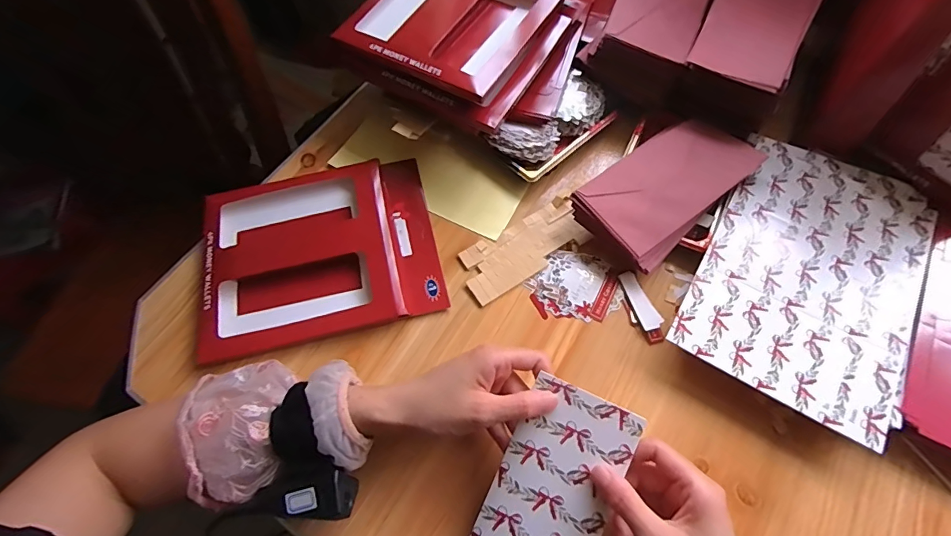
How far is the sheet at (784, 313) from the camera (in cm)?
41.8
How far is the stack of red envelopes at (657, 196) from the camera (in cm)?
46.4
